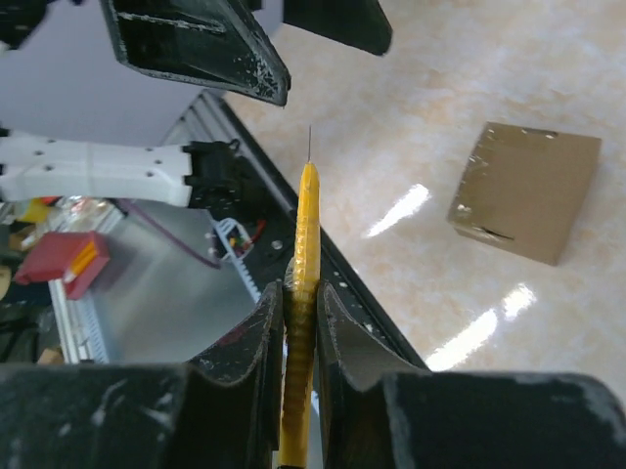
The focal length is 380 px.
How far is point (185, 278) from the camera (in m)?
0.66
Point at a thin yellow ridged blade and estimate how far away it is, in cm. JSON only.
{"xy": [300, 315], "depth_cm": 13.0}
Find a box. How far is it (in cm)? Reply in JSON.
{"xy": [526, 176], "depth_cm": 35.8}
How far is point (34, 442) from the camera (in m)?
0.03
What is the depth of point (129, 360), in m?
0.69
